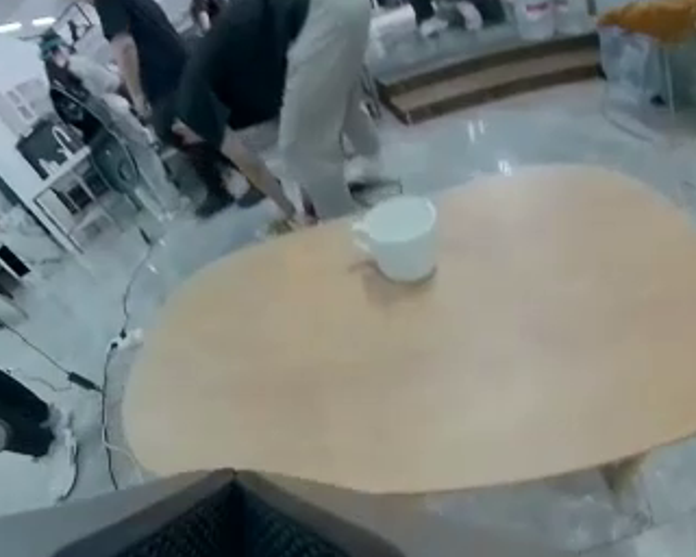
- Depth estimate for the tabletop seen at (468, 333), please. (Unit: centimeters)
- About 47.0 centimetres
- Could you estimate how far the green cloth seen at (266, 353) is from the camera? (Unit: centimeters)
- No green cloth in view, so I can't say.
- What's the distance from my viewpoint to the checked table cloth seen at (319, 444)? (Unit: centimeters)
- I can't see the checked table cloth here.
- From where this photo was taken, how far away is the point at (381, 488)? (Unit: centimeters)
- About 34.7 centimetres
